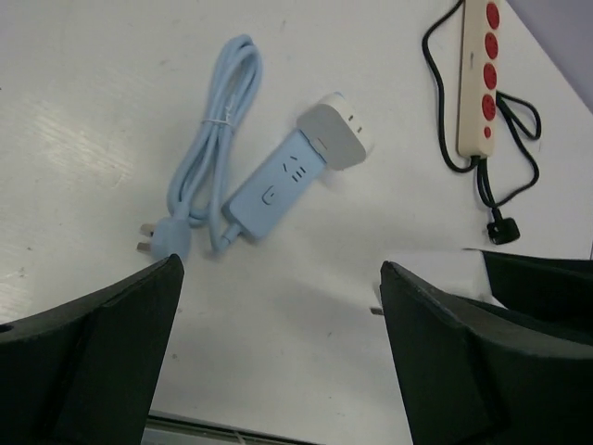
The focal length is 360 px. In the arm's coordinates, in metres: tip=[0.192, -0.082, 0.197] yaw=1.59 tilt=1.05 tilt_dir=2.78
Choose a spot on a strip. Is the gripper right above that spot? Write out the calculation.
Strip: pixel (273, 185)
Going straight down, the gripper lands at: (171, 255)
Gap right in the picture ~ 0.082 m
Gap up in the picture ~ 0.062 m
Picture right, in the arm's axes = (cos(yaw), sin(yaw)) = (cos(1.59), sin(1.59)) = (-0.019, 1.000)
Picture up, in the arm's axes = (-sin(yaw), cos(yaw)) = (-1.000, -0.019)
Move = gap right * picture right + gap up * picture up = 0.082 * (-0.019, 1.000) + 0.062 * (-1.000, -0.019) = (-0.064, 0.081) m
New position = tip + move = (0.192, -0.082) + (-0.064, 0.081) = (0.128, -0.001) m
Length of the move = sqrt((-0.064)**2 + 0.081**2) = 0.103 m
Lined up (within 0.02 m)? 0.103 >= 0.02, so no
